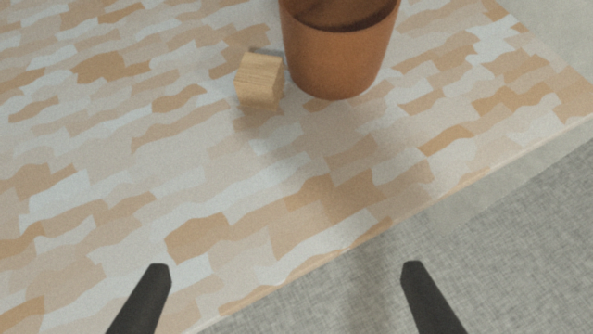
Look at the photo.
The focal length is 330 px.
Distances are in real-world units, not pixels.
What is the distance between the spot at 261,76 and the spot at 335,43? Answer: roughly 100 mm
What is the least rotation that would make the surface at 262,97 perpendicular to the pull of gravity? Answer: roughly 90 degrees
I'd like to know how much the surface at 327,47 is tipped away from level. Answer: roughly 90 degrees
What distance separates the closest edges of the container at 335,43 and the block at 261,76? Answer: roughly 7 mm
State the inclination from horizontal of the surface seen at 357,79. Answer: roughly 87 degrees
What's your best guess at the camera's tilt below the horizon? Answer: roughly 65 degrees
